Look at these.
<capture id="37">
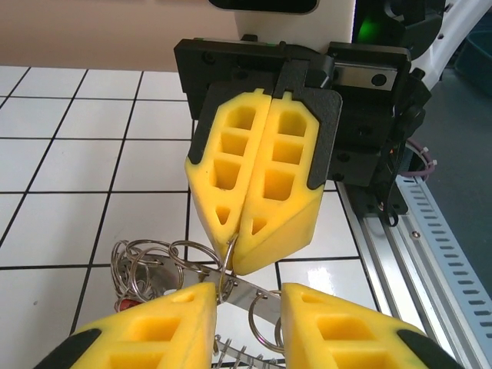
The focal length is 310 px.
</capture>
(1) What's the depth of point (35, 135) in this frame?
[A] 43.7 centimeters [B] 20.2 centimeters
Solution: A
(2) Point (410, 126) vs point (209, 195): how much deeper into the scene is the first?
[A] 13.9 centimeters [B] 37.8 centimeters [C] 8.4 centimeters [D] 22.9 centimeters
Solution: D
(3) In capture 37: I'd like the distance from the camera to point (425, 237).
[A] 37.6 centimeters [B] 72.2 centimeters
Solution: A
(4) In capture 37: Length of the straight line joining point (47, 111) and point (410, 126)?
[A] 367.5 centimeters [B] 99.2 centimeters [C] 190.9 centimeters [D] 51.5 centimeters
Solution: D
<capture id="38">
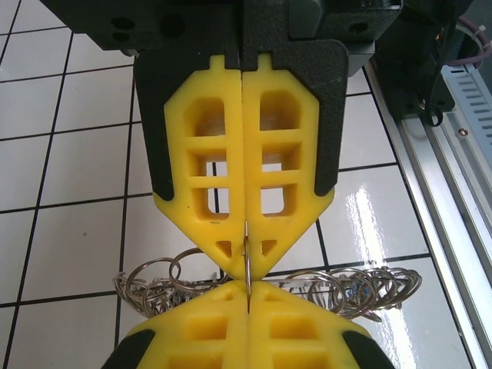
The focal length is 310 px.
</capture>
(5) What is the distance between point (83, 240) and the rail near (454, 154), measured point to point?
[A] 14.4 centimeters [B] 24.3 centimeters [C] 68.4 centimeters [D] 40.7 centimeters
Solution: D
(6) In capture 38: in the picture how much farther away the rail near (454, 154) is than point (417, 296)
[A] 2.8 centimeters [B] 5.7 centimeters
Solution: B
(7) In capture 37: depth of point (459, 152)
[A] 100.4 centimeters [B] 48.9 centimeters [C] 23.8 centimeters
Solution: B
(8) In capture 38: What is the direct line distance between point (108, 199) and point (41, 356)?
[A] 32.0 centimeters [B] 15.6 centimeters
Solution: B
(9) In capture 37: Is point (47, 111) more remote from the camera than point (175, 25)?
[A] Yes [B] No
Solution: B
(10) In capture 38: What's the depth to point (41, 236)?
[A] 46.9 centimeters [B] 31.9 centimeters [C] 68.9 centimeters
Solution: B
